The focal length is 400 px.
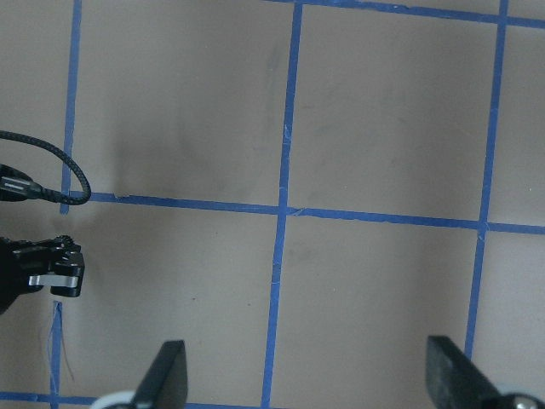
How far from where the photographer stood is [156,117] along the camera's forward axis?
0.445 metres

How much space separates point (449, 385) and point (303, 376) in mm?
375

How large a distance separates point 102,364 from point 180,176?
0.236 m

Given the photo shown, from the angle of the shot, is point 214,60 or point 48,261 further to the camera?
point 214,60

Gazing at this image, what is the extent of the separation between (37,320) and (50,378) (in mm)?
70

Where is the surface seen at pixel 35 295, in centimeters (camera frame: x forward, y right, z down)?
(45.1, -27.3, 10.4)

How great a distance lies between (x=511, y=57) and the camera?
1.499 ft

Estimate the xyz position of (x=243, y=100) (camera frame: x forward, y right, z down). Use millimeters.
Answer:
(448, -34, -117)

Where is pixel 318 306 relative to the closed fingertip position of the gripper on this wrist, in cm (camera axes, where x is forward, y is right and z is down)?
(30.5, 4.0, 6.2)

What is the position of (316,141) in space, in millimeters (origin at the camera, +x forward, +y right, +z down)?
(454, 48, -72)

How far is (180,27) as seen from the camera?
1.443 feet

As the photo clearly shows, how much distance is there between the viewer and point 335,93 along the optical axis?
17.76 inches

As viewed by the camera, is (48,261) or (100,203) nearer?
(48,261)

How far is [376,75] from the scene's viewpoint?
452 mm

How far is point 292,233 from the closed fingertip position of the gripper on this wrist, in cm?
30.0

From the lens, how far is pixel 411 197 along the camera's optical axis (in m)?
0.462

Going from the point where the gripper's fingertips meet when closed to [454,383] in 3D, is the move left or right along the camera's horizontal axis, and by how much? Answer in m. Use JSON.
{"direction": "right", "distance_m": 0.044}

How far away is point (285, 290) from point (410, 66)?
295 millimetres

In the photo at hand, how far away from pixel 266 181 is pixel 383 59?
19.2cm

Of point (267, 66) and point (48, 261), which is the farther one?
point (267, 66)

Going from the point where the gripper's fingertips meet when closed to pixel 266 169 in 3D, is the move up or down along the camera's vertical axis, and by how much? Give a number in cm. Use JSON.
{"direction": "up", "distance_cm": 9.8}

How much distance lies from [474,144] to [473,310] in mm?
198

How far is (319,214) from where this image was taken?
459mm

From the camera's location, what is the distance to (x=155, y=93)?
44.3cm

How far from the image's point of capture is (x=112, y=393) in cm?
46.2
